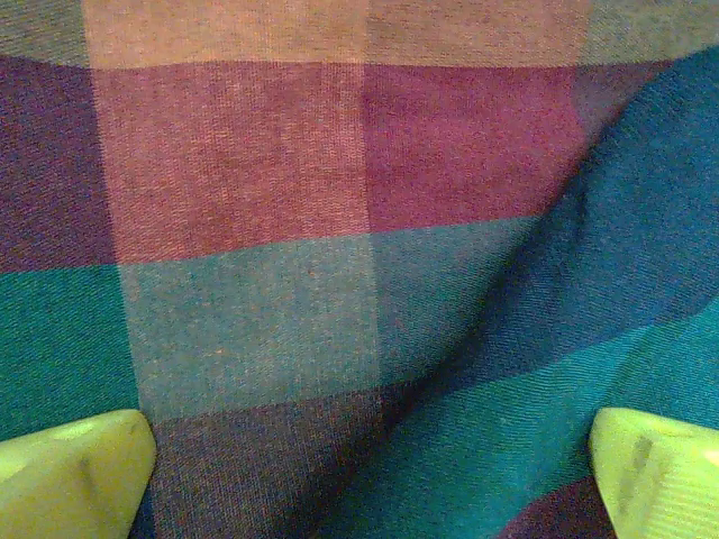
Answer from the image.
what is distance of the point at (15,145) to the camera
No need to be exact.
Answer: 8 cm.
The point at (326,510) — depth? No need to be exact.
Answer: 10 cm.
Any idea how far the point at (326,510) is from the point at (589,376)? No need to be exact.
Answer: 7 cm.
What's the z-distance of the point at (561,27) from the camera? No need to be exact.
Answer: 10 cm.
I'm checking: the point at (306,235) further than 13 cm from the camera? (yes/no)
Answer: No.
What's the distance from my viewpoint to the point at (622,411)? No need to be exact.
Answer: 9 cm.
What is the Euclidean distance between the point at (561,27) and the point at (15,145)? No need to be exact.
Answer: 12 cm.
